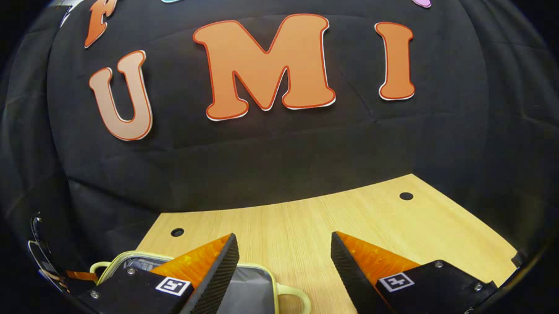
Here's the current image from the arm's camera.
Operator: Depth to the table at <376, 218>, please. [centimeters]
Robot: Somewhere near 55.4 centimeters.
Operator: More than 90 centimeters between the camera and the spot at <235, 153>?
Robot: No
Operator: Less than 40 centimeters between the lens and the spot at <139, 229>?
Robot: No
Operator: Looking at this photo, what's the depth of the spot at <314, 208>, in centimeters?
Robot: 67.3 centimeters from the camera.
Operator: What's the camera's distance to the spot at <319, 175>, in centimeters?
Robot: 67.4 centimeters from the camera.
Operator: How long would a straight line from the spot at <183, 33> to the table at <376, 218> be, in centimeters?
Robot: Looks like 84.5 centimeters.
